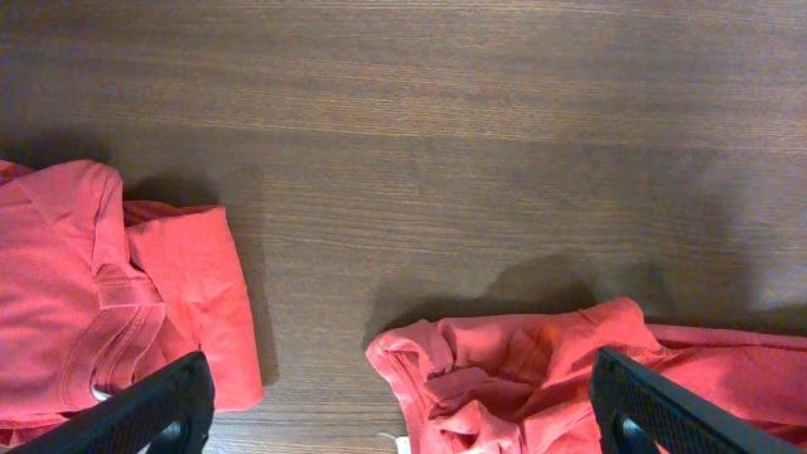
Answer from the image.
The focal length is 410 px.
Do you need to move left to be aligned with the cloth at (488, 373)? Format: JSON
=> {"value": false}
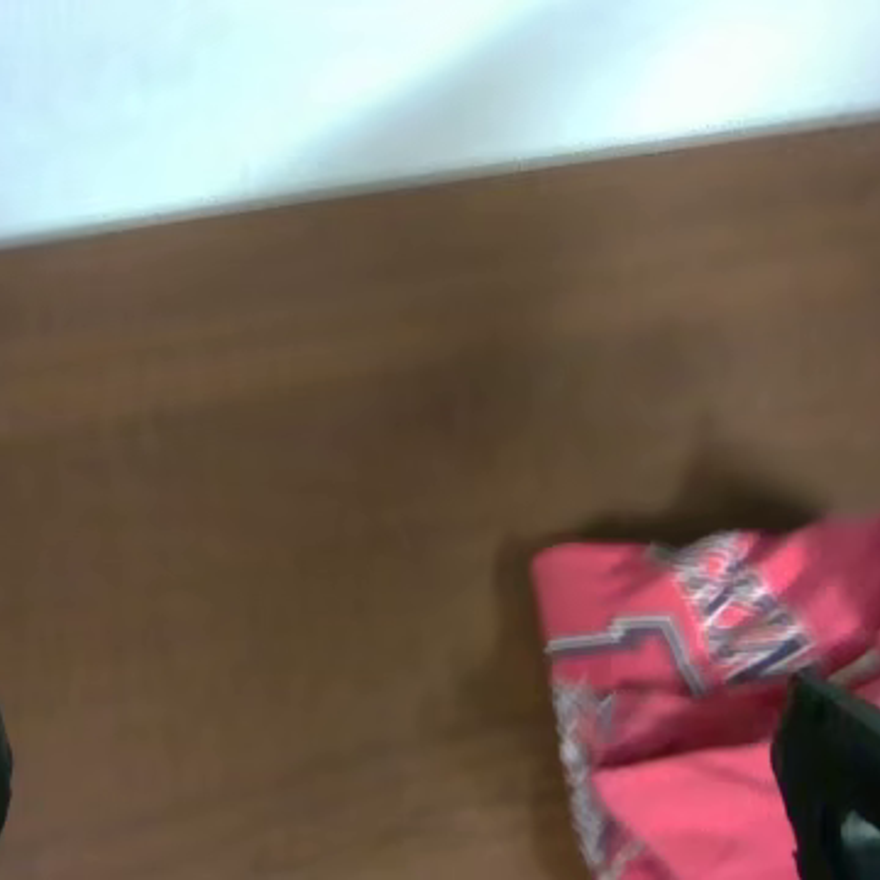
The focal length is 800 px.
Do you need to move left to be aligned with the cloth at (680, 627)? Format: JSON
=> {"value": false}
